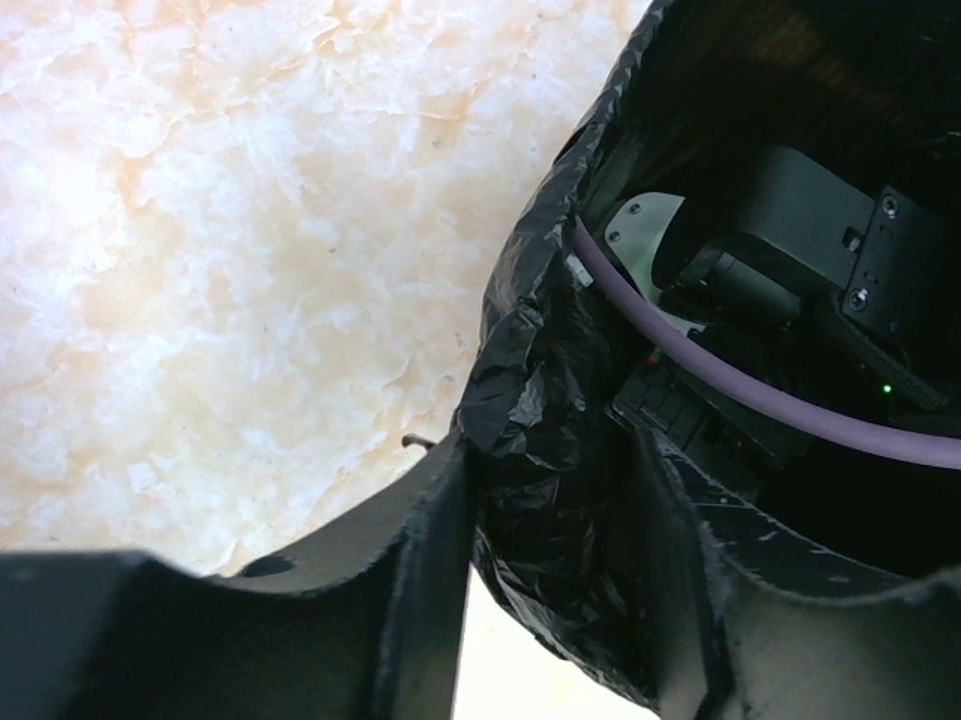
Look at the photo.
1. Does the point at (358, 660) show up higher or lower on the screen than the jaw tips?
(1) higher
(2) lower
2
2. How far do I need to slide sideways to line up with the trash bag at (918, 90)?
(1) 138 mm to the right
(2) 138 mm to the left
1
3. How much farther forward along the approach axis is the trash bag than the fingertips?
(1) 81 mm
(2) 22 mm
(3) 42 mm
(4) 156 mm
4
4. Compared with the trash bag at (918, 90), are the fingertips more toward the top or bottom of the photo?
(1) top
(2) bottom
2
